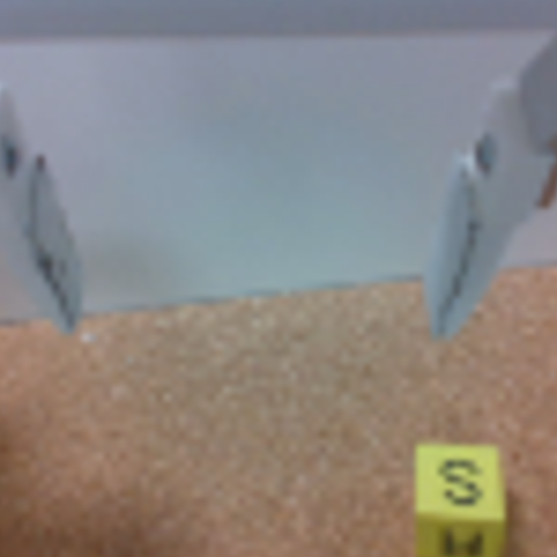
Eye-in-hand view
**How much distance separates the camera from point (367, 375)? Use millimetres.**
Approximately 394 millimetres.

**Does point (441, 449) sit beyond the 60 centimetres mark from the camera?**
no

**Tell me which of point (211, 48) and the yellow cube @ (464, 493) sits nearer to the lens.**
The yellow cube @ (464, 493), I think.

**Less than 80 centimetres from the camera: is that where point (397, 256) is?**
yes

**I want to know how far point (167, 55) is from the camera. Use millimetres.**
Roughly 413 millimetres.

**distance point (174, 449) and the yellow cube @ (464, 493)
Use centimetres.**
They're about 14.0 centimetres apart.

